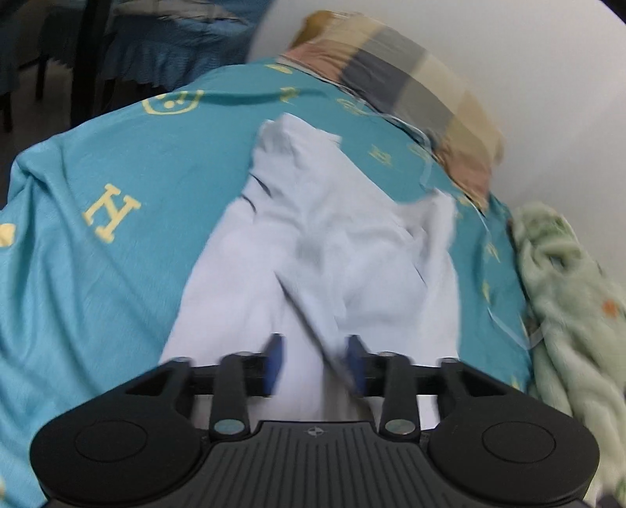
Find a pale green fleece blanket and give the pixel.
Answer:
[567, 292]

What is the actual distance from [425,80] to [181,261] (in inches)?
32.95

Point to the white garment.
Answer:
(332,250)

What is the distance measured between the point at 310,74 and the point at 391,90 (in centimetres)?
22.8

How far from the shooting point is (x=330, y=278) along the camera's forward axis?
17.8cm

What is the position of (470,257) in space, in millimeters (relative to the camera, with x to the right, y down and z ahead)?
(262, -25, 447)

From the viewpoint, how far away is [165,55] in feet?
1.81

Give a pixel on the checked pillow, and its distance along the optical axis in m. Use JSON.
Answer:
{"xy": [415, 89], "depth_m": 0.662}

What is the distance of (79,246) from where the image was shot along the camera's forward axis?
13.7cm

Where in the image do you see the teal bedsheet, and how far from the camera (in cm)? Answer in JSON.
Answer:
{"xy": [117, 165], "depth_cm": 20.1}

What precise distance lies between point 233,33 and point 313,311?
0.84 meters

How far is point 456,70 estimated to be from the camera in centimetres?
77.4

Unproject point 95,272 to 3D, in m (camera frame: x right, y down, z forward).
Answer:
(-0.134, 0.000, 0.140)

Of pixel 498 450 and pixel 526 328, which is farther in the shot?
pixel 526 328

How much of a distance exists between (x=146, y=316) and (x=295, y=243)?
107 millimetres

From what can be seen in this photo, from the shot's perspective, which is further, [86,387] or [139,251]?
[139,251]

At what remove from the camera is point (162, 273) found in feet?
0.56

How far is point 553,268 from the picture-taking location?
49.5 centimetres

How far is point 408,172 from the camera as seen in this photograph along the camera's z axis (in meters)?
0.49

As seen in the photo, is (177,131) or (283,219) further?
(177,131)

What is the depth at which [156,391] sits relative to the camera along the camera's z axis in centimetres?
7.9
